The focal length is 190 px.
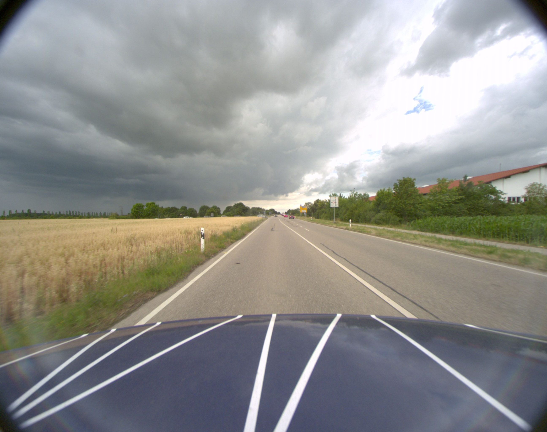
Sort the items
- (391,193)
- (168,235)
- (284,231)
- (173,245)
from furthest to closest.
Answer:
(391,193), (284,231), (168,235), (173,245)

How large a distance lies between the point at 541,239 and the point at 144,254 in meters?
18.4

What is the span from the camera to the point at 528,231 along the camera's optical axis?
10.5m

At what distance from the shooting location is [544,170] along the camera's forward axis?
33.6 meters

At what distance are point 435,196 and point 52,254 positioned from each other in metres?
36.9

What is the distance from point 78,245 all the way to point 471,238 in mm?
20268

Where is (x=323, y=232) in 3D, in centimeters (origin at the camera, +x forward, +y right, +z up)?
(1647, 418, -127)

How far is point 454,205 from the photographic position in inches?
995

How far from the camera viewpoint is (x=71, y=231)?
32.7ft

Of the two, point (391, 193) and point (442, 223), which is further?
point (391, 193)

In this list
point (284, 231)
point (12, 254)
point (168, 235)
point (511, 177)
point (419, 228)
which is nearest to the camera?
point (12, 254)

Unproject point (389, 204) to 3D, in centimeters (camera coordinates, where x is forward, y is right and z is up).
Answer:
(2766, 1661, 203)

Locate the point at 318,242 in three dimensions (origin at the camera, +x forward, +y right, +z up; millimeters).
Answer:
(10676, 2446, -1373)

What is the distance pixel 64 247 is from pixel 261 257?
619 cm

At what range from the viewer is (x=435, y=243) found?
930 centimetres

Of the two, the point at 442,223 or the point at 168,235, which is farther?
the point at 442,223

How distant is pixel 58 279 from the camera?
3.76 meters

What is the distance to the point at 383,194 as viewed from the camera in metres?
30.7

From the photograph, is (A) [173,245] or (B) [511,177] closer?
(A) [173,245]

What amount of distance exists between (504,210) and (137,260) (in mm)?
38308

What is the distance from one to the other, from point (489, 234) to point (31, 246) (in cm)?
2196

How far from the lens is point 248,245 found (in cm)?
1076

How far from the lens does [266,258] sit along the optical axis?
7.25 metres
